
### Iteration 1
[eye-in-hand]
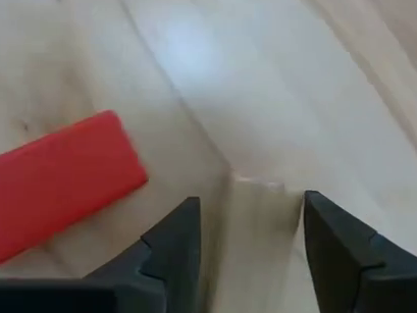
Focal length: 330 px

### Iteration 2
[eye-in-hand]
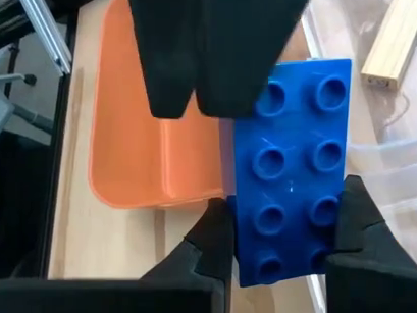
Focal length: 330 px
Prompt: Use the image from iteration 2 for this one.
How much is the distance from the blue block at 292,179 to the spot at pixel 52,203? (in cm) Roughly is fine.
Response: approximately 34 cm


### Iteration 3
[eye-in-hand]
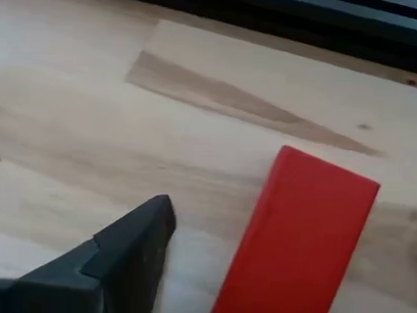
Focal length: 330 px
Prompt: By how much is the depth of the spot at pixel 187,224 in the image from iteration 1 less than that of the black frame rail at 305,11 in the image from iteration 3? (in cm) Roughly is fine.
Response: 6 cm

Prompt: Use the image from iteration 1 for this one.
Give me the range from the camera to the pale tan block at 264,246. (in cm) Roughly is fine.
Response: approximately 11 cm

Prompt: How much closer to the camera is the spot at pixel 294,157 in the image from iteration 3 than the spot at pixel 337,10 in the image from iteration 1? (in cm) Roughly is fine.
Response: 2 cm

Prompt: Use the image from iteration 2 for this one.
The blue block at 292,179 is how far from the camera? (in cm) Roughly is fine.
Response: approximately 9 cm

